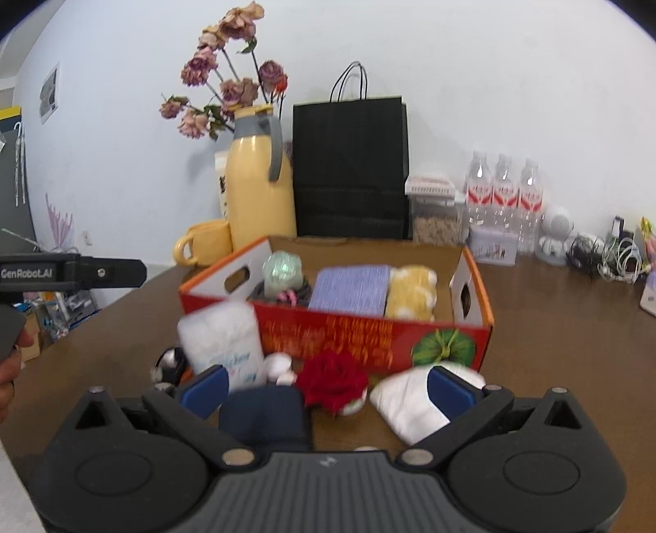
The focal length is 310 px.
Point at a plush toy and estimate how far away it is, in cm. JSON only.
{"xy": [411, 293], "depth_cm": 33.3}
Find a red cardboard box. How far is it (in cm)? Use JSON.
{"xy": [383, 345], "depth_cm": 26.7}
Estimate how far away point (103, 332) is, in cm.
37.7
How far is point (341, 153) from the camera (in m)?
0.602
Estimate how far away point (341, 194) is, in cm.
63.7
